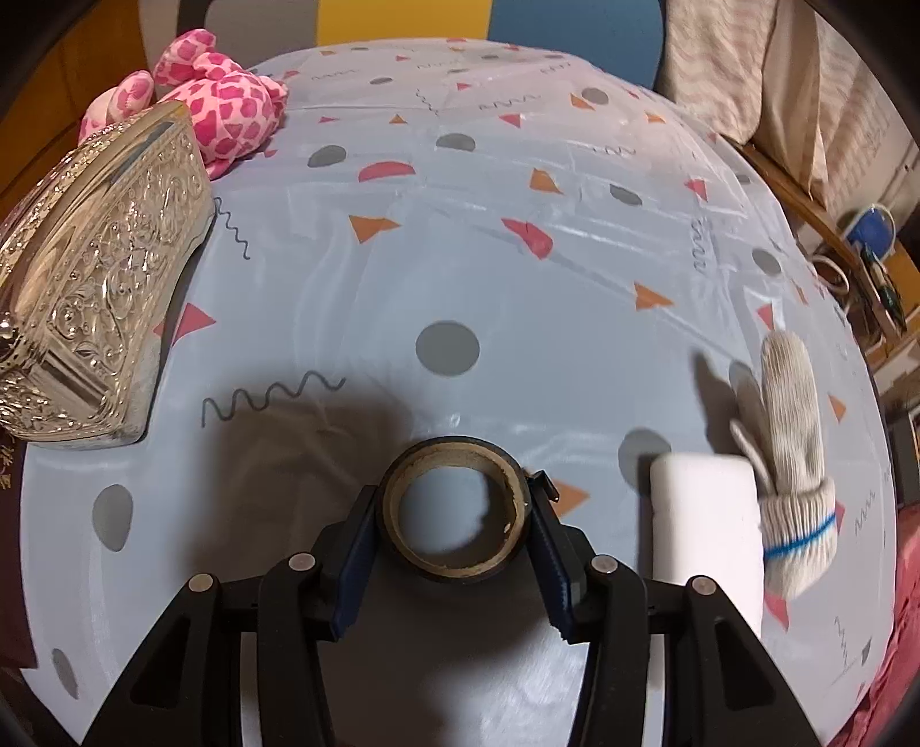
To grasp the black tape roll at pixel (477,455), what opening width is needed?
Answer:
~5 cm
